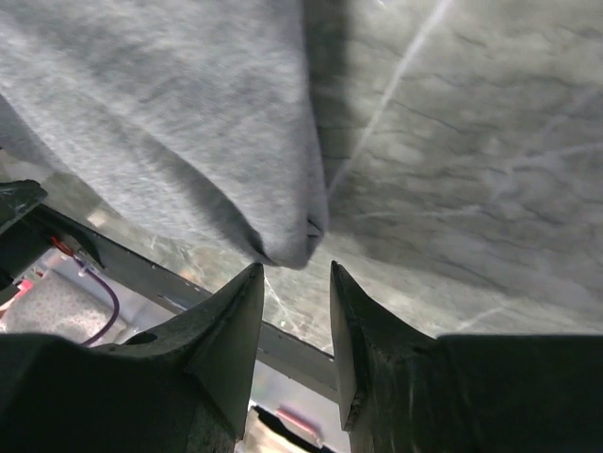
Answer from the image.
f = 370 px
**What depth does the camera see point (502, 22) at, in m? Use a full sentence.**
Relative to the camera, point (502, 22) sits at a depth of 0.071 m.

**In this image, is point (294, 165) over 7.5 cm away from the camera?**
Yes.

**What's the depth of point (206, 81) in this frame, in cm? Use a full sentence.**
The z-distance from the camera to point (206, 81) is 9.5 cm.

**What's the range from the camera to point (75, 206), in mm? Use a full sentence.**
In camera coordinates, point (75, 206) has a depth of 331 mm.

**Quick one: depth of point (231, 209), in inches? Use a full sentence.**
Relative to the camera, point (231, 209) sits at a depth of 5.3 in.

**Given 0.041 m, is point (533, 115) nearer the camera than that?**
No.

